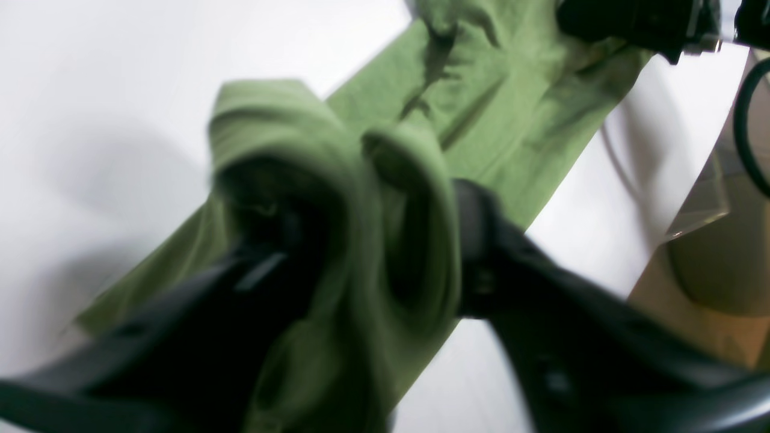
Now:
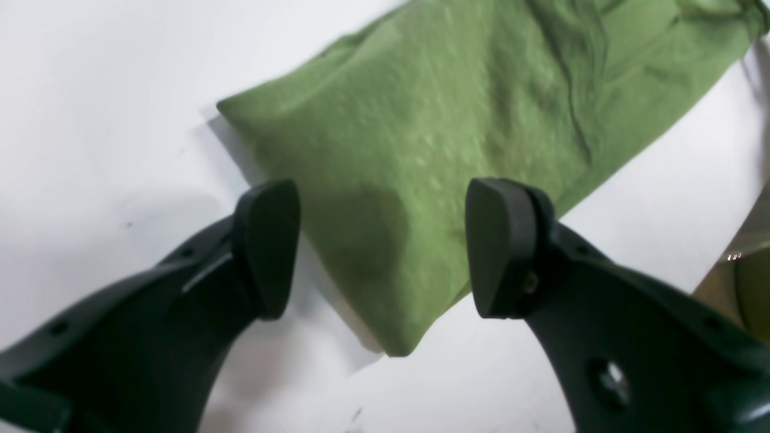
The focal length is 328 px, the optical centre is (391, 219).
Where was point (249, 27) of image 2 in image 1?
[134, 186]
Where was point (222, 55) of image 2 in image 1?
[107, 221]
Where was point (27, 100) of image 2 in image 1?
out of view
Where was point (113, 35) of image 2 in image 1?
out of view
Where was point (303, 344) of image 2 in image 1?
out of view
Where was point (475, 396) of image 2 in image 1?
out of view
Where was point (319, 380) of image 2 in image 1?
out of view
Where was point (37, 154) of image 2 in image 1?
out of view
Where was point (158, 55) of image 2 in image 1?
[32, 238]
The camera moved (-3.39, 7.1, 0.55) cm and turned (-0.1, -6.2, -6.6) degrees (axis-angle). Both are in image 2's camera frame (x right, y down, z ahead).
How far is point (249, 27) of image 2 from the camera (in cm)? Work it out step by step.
Same point in image 1: (134, 186)
Lens distortion: small
With the camera's turn undone = (134, 186) rotated by (0.1, 6.2, 6.6) degrees = (192, 163)
Shift in y = 163 - 27 = 136 px
Pixels from centre = 163 - 219 = -56 px
Depth = (focal length × move down - pixels from centre × move ahead) / shift = (328 × 7.1 - (-56) × 0.55) / 136 = (2328.8 - (-30.8)) / 136 = 2359.6 / 136 = 17.3 cm
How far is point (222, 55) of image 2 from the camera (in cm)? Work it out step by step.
Same point in image 1: (107, 221)
Lens distortion: small
With the camera's turn undone = (107, 221) rotated by (0.1, 6.2, 6.6) degrees = (165, 192)
Shift in y = 192 - 55 = 137 px
Pixels from centre = 192 - 219 = -27 px
Depth = (focal length × move down - pixels from centre × move ahead) / shift = (328 × 7.1 - (-27) × 0.55) / 137 = (2328.8 - (-14.85)) / 137 = 2343.65 / 137 = 17.1 cm
